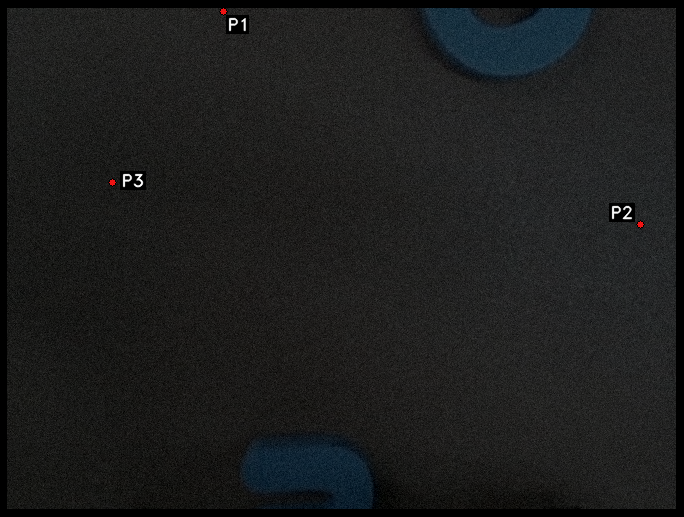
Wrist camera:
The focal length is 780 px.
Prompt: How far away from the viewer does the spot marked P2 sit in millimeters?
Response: 147

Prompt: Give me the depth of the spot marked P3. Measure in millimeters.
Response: 147

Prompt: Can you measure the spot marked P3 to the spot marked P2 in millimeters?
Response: 102

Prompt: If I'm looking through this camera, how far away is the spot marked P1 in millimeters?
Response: 145

